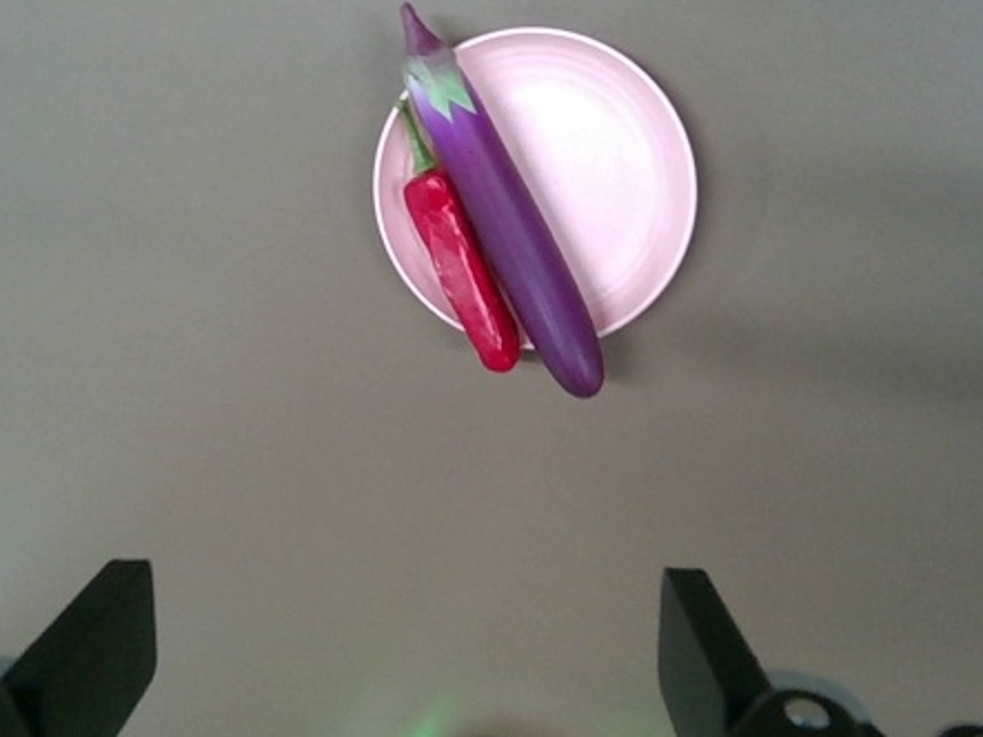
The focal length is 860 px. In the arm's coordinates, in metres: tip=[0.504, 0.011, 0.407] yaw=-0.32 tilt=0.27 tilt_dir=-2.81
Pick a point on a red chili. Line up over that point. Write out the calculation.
Red chili: pixel (442, 223)
Where the gripper would land: (580, 236)
Offset right in the picture ~ -0.081 m
Offset up in the picture ~ 0.012 m
Picture right, in the arm's axes = (cos(yaw), sin(yaw)) = (cos(-0.32), sin(-0.32)) = (0.949, -0.315)
Picture up, in the arm's axes = (-sin(yaw), cos(yaw)) = (0.315, 0.949)
Move = offset right * picture right + offset up * picture up = -0.081 * (0.949, -0.315) + 0.012 * (0.315, 0.949) = (-0.073, 0.037) m
New position = tip + move = (0.504, 0.011) + (-0.073, 0.037) = (0.431, 0.048) m
Distance to move = sqrt((-0.073)**2 + 0.037**2) = 0.082 m
Lined up before the move (within 0.02 m)? 0.082 >= 0.02, so no
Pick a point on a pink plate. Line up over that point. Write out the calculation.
Pink plate: pixel (595, 138)
Where the gripper would land: (580, 236)
Offset right in the picture ~ 0.009 m
Offset up in the picture ~ 0.061 m
Picture right, in the arm's axes = (cos(yaw), sin(yaw)) = (cos(-0.32), sin(-0.32)) = (0.949, -0.315)
Picture up, in the arm's axes = (-sin(yaw), cos(yaw)) = (0.315, 0.949)
Move = offset right * picture right + offset up * picture up = 0.009 * (0.949, -0.315) + 0.061 * (0.315, 0.949) = (0.028, 0.055) m
New position = tip + move = (0.504, 0.011) + (0.028, 0.055) = (0.532, 0.066) m
Distance to move = sqrt(0.028**2 + 0.055**2) = 0.062 m
Lined up before the move (within 0.02 m)? 0.062 >= 0.02, so no
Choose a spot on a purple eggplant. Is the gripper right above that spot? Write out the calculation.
Purple eggplant: pixel (527, 260)
Where the gripper would land: (580, 236)
Offset right in the picture ~ -0.027 m
Offset up in the picture ~ -0.006 m
Picture right, in the arm's axes = (cos(yaw), sin(yaw)) = (cos(-0.32), sin(-0.32)) = (0.949, -0.315)
Picture up, in the arm's axes = (-sin(yaw), cos(yaw)) = (0.315, 0.949)
Move = offset right * picture right + offset up * picture up = -0.027 * (0.949, -0.315) + (-0.006) * (0.315, 0.949) = (-0.028, 0.003) m
New position = tip + move = (0.504, 0.011) + (-0.028, 0.003) = (0.476, 0.014) m
Distance to move = sqrt((-0.028)**2 + 0.003**2) = 0.028 m
Lined up (within 0.02 m)? 0.028 >= 0.02, so no
